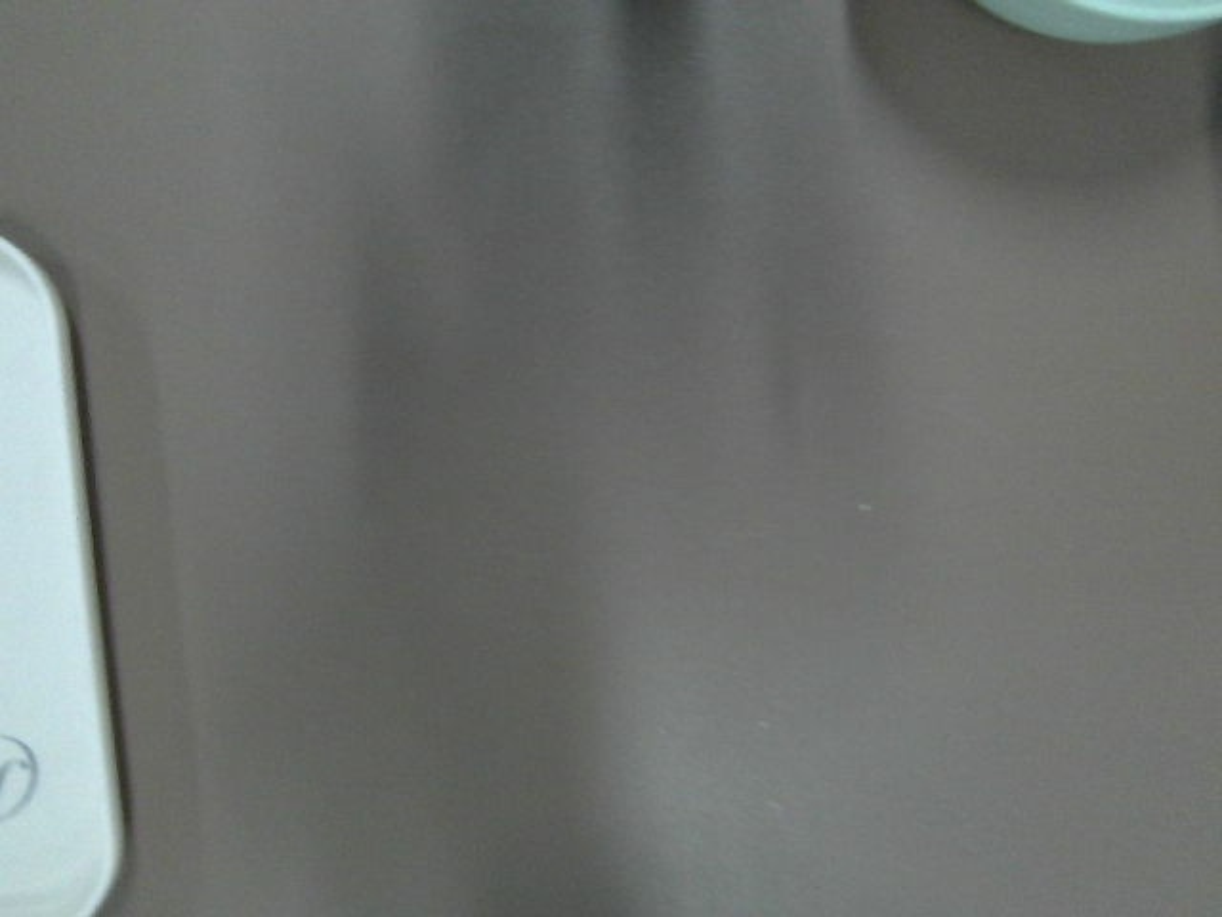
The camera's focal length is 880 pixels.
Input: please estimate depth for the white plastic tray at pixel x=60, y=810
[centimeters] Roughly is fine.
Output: approximately 28 centimeters
